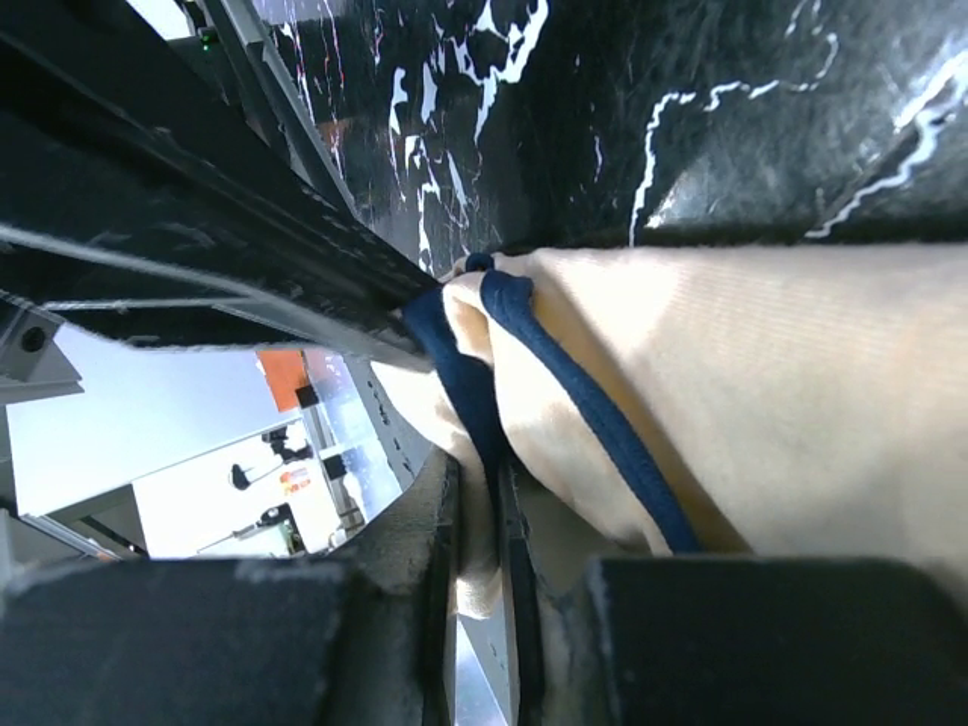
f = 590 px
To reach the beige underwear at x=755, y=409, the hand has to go right.
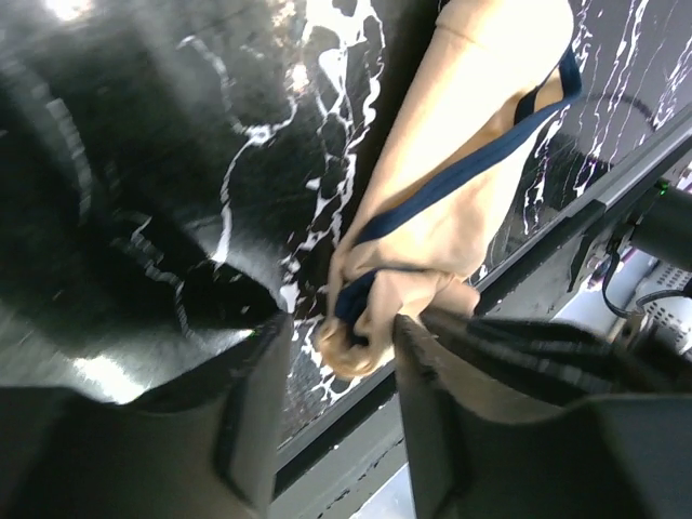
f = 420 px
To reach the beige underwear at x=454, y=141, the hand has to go right.
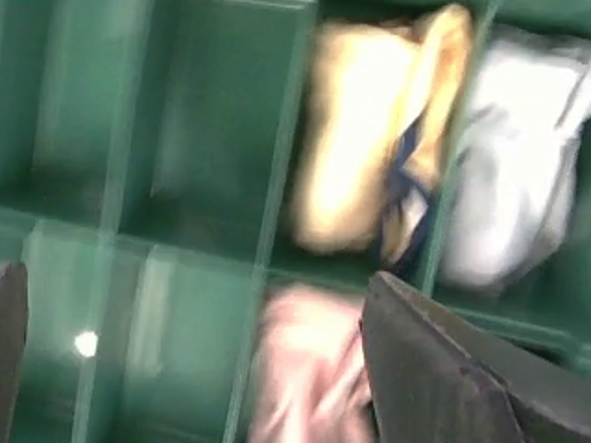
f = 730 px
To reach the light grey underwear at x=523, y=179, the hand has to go right.
